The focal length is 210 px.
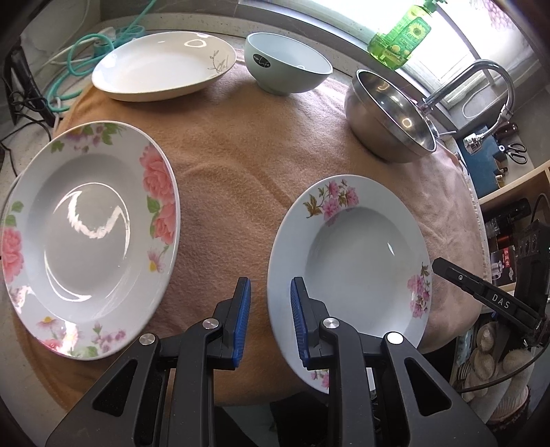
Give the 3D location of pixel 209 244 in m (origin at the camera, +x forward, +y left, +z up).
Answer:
(0.154, 0.046, -0.012)

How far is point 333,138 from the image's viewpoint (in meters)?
0.23

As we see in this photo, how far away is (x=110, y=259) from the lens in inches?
4.72

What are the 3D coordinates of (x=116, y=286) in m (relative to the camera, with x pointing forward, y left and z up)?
(0.115, 0.108, -0.040)

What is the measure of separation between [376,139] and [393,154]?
28mm

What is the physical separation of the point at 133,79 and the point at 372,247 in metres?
0.33

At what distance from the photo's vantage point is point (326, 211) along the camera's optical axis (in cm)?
16.9

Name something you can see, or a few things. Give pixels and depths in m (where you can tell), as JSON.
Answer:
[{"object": "green soap bottle", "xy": [406, 34]}, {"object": "faucet", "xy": [458, 85]}, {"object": "big-rose plate", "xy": [89, 237], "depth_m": 0.119}, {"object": "pale green bowl", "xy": [287, 62]}, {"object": "steel bowl", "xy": [388, 117], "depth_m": 0.173}, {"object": "plain white plate", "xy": [162, 65], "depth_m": 0.187}]

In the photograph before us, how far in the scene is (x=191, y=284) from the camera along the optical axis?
14.1 centimetres

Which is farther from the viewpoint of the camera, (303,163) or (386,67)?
(386,67)

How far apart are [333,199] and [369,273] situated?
81 mm

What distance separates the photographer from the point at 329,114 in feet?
0.81

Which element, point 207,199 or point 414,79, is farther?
point 414,79

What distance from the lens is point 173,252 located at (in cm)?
11.4

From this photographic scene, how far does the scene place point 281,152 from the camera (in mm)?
199

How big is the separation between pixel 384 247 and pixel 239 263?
14.8cm

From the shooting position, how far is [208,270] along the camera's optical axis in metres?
0.15

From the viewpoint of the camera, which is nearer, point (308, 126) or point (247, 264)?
point (247, 264)
